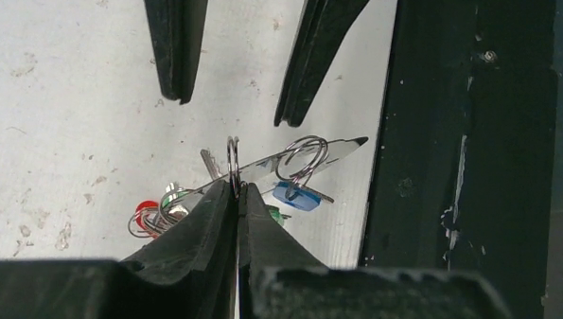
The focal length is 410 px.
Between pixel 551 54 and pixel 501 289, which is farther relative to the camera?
pixel 551 54

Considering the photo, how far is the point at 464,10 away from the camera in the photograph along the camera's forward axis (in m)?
0.35

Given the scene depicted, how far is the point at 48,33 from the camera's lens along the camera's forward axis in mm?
338

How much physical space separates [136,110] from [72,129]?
0.06m

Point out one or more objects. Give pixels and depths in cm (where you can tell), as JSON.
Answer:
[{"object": "black base plate", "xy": [467, 148], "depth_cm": 33.4}, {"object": "red tag", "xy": [148, 204], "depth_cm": 31.6}, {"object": "keyring", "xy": [316, 152]}, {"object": "blue tag", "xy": [295, 195]}]

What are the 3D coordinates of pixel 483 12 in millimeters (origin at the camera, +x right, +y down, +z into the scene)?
(171, -125, 354)

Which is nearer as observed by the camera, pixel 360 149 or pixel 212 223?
pixel 212 223

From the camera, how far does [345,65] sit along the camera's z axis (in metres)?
0.34

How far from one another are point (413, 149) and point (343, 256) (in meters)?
0.10

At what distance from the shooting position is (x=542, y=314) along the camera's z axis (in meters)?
0.32

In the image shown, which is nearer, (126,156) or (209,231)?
(209,231)

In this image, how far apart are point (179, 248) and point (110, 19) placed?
1.053 feet

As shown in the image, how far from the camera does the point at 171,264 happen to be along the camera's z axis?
0.07m

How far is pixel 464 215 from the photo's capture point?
326 mm

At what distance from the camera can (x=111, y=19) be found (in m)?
0.34

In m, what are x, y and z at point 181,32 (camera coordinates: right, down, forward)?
(-0.027, -0.035, 0.109)

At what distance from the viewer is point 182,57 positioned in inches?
4.53

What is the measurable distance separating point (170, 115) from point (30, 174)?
12.3 centimetres
